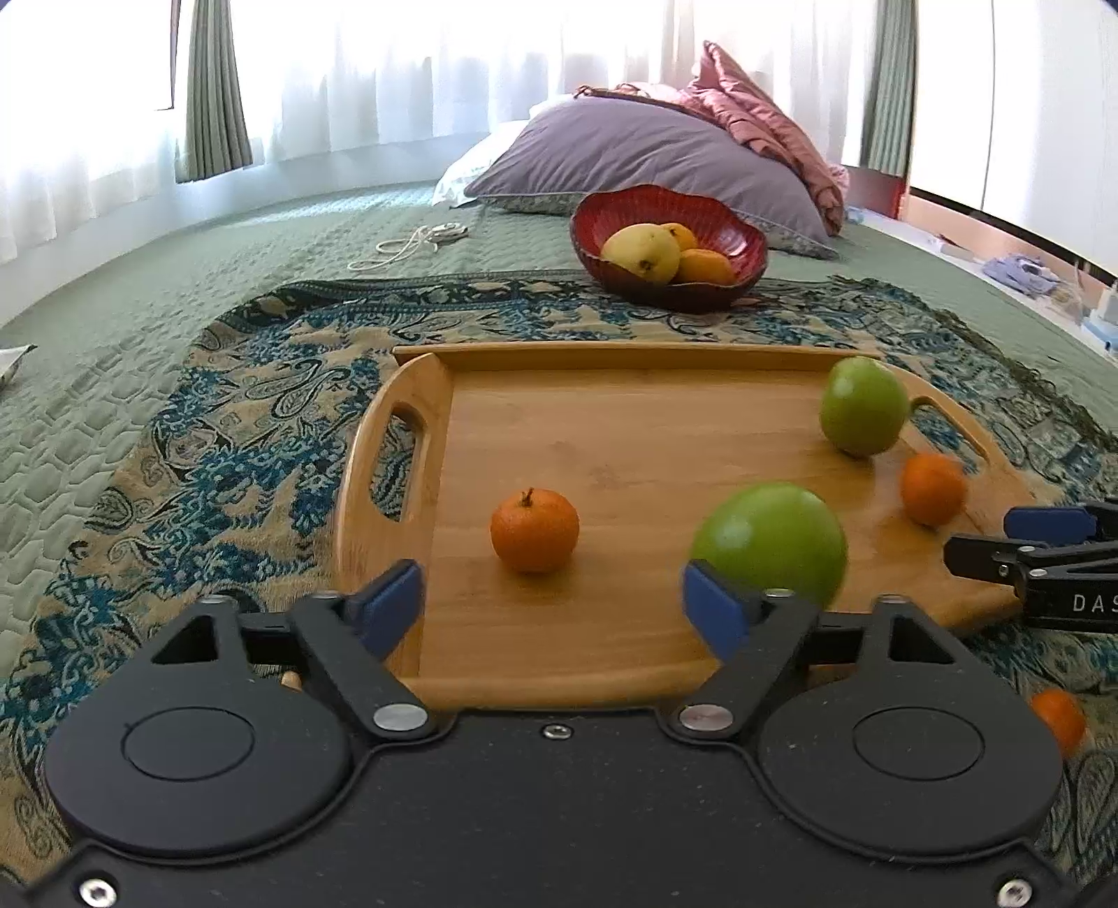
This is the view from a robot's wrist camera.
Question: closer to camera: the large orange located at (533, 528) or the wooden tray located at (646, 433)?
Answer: the large orange

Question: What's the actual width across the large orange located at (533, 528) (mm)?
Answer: 34 millimeters

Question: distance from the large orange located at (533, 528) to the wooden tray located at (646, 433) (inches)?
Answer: 4.7 inches

